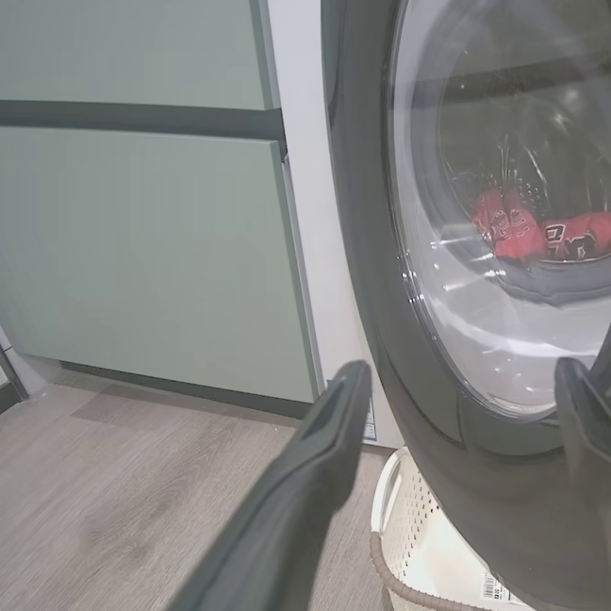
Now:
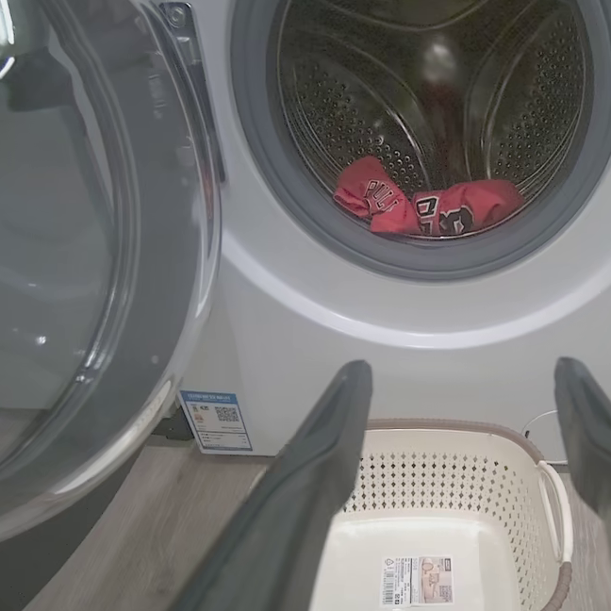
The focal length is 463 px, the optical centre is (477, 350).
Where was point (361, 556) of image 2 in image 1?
[463, 557]
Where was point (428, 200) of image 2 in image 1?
[556, 227]
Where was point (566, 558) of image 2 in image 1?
out of view
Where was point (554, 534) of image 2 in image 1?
out of view
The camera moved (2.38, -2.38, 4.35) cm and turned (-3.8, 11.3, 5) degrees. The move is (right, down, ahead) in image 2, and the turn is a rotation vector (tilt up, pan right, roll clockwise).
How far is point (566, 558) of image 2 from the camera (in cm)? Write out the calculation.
Match in image 1: out of view, so can't triangulate
Depth by eye ≈ 43.7 cm
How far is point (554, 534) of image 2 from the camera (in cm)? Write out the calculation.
Match in image 1: out of view, so can't triangulate
Depth by eye ≈ 47.8 cm
